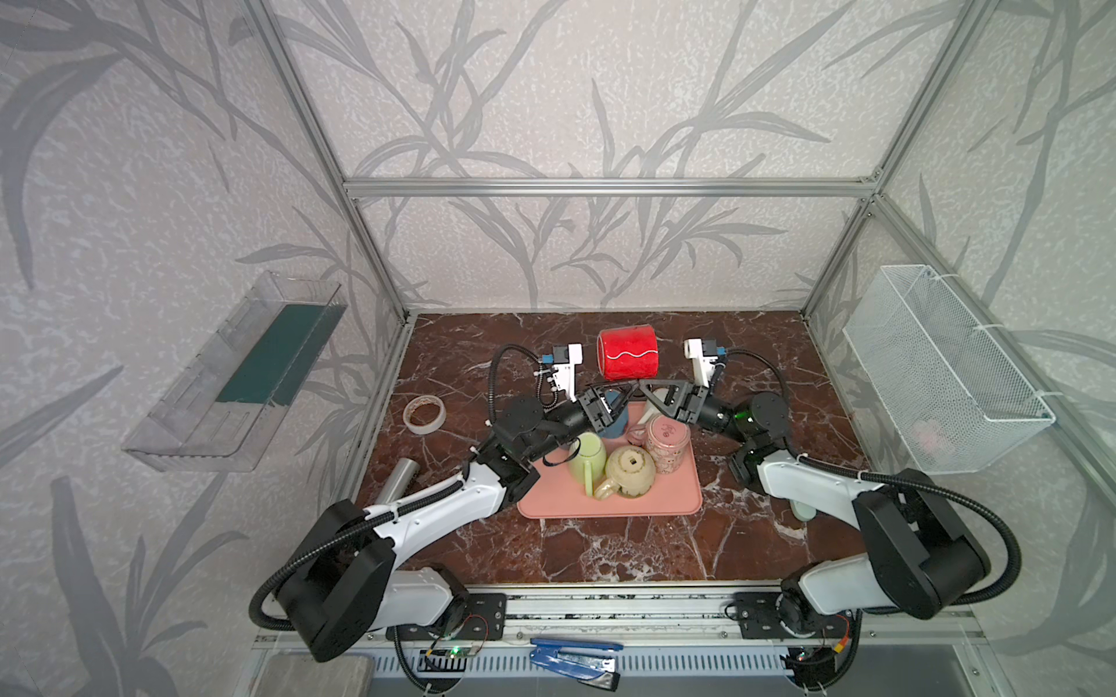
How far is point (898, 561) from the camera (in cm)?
44.0
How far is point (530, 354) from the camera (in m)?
0.676
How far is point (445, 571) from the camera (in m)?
0.677
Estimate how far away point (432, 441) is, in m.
0.984
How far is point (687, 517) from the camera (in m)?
0.871
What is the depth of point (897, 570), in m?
0.447
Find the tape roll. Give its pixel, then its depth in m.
(433, 426), 0.984 m
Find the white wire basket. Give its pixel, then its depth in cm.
(949, 391), 65.1 cm
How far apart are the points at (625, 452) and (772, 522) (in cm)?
32.9
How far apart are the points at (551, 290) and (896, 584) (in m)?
0.983
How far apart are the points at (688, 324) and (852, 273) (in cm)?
42.9
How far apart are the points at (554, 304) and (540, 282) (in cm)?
8.7
